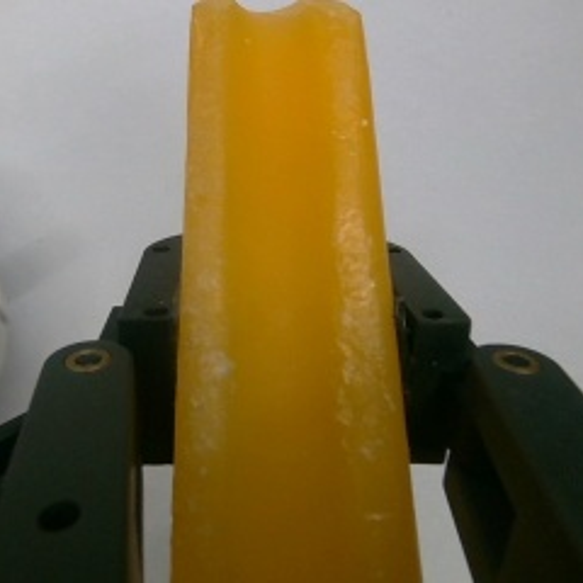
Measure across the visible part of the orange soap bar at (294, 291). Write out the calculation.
Real size ≈ 3.2 cm
Opposite edges: (180, 291), (389, 291)
Apparent size = 389 - 180 = 209 px
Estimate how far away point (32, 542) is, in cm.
4.9
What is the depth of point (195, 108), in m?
0.090
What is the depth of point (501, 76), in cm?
28.1
